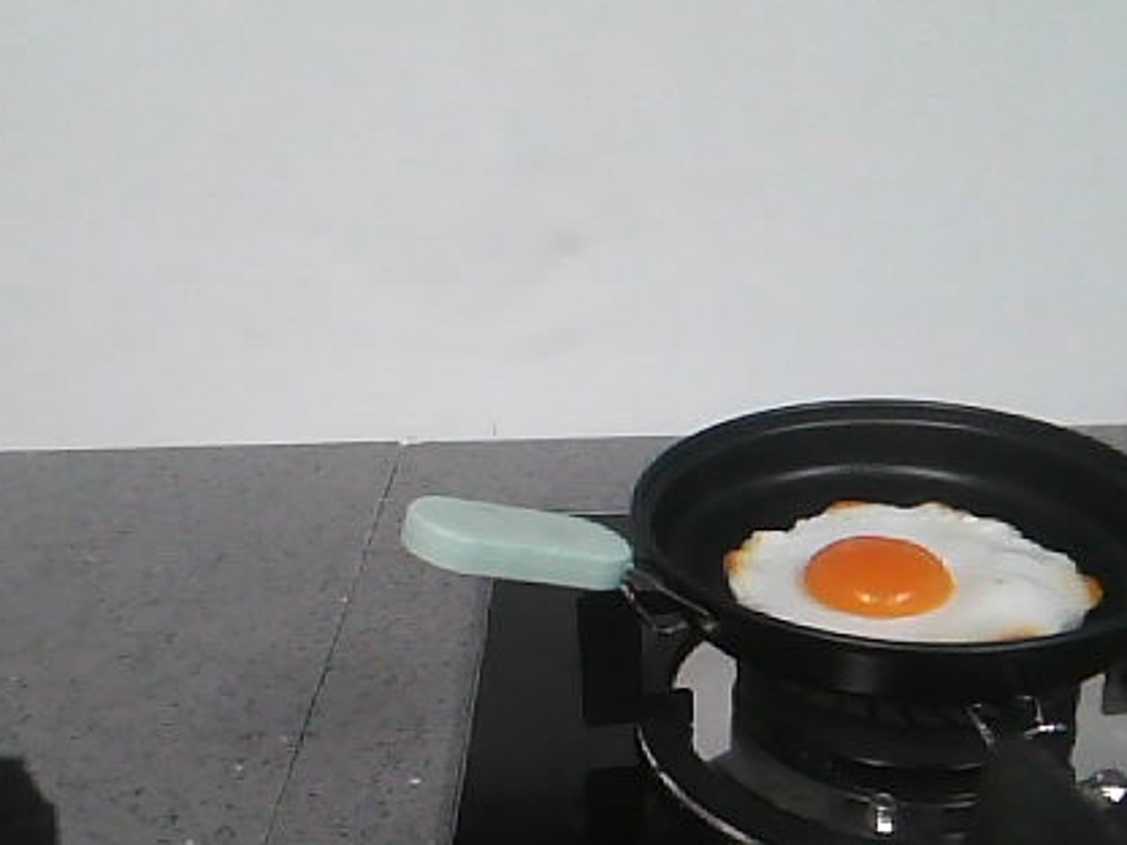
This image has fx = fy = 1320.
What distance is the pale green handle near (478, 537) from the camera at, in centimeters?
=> About 33.8 cm.
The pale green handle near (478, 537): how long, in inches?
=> Around 2.5 in, longest side.
